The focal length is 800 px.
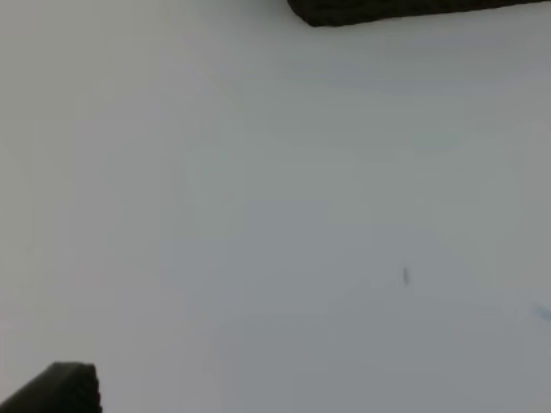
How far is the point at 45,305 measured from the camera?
15.62 inches

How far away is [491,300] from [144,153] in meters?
0.205

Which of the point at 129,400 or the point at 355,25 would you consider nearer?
the point at 129,400

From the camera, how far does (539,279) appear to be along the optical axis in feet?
1.246

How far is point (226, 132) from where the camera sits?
0.457 m

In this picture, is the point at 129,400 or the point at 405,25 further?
the point at 405,25

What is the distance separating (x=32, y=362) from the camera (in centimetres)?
37.9

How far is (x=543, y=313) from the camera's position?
36.8 cm

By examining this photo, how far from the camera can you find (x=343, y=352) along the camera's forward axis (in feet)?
1.204

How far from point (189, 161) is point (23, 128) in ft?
0.330

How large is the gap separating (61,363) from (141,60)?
20.5cm

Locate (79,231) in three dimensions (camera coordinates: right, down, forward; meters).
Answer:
(-0.100, 0.013, 0.422)

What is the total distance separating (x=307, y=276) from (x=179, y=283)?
6.3cm

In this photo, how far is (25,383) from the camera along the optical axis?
0.372 metres

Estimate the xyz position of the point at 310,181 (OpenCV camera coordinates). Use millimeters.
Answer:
(19, -14, 431)

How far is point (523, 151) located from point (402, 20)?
0.418ft

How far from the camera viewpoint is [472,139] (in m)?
0.438

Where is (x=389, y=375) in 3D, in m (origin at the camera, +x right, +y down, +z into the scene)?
(0.051, 0.076, 0.358)

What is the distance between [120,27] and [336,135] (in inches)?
6.60

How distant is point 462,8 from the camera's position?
1.618 feet
